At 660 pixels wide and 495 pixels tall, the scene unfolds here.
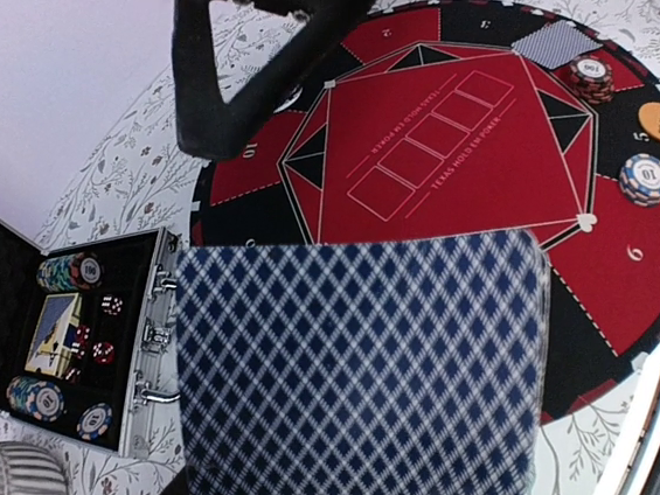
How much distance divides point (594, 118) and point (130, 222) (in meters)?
0.482

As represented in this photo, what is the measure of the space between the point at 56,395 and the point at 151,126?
36.6cm

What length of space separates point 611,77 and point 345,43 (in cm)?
29.9

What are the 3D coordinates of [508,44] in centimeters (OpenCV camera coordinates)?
(18.6, -21.2, 35.2)

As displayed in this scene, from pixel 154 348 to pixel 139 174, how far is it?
0.814ft

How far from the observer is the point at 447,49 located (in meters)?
0.374

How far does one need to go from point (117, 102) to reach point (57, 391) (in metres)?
0.441

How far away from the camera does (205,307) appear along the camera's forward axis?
0.063 m

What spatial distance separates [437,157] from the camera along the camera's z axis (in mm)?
314

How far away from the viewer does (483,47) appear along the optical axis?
1.185ft

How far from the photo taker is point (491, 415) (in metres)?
0.050

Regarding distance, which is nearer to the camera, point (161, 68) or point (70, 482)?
point (70, 482)

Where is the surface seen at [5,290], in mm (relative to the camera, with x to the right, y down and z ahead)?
(-364, 48, 343)

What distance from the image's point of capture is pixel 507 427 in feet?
0.160

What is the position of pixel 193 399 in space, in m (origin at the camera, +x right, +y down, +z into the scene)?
(-0.023, 0.026, 0.061)

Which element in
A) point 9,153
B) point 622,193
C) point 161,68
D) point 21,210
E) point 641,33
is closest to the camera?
point 622,193

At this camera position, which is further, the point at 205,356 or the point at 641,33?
the point at 641,33

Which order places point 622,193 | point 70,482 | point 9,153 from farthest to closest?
point 9,153 → point 70,482 → point 622,193

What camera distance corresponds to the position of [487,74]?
1.120 ft

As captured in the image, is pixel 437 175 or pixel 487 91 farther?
pixel 487 91

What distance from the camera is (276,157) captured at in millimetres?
375

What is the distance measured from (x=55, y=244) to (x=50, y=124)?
0.582 ft

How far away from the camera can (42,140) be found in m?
0.463
